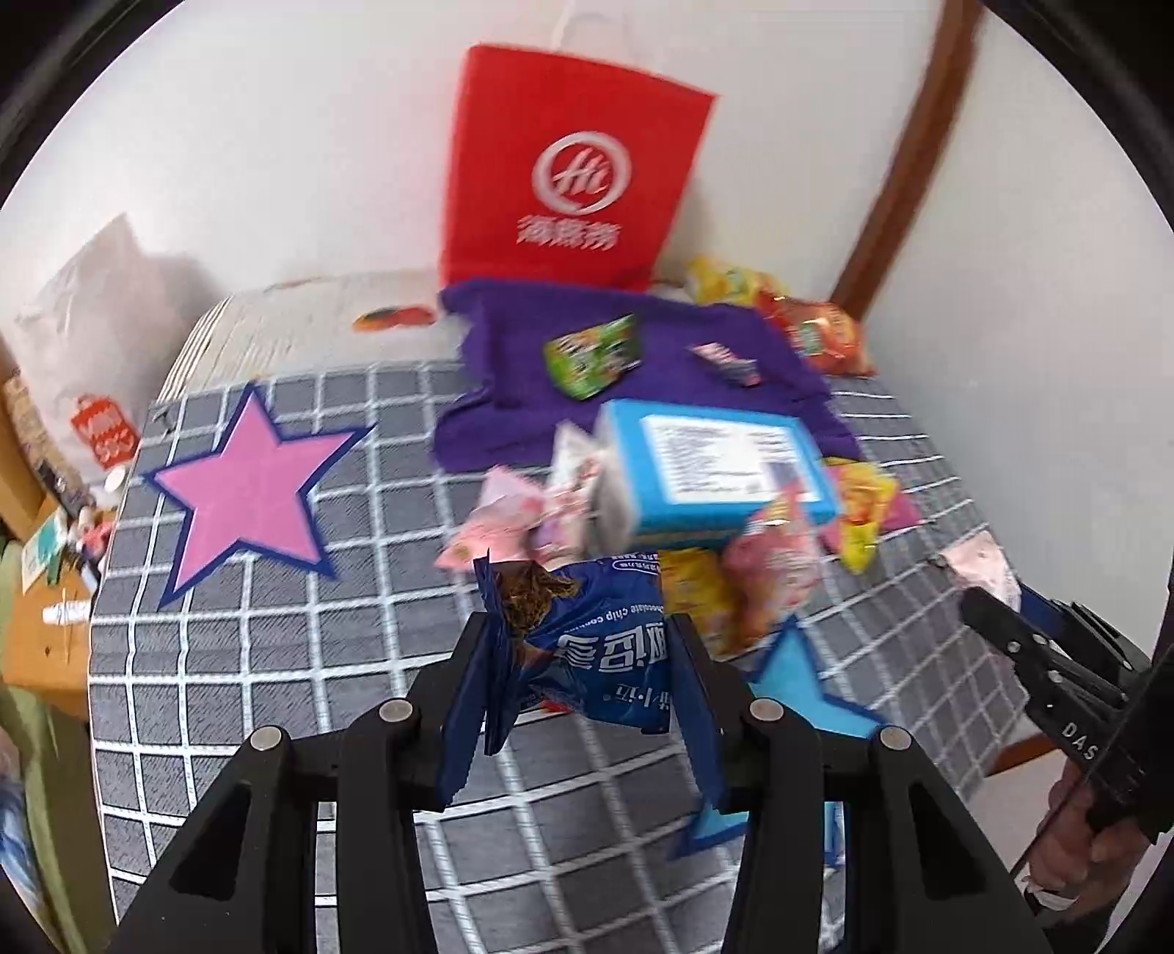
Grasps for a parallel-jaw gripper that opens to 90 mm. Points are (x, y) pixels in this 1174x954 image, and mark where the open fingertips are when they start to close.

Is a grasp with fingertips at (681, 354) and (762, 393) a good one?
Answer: Yes

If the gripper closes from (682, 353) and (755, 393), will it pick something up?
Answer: Yes

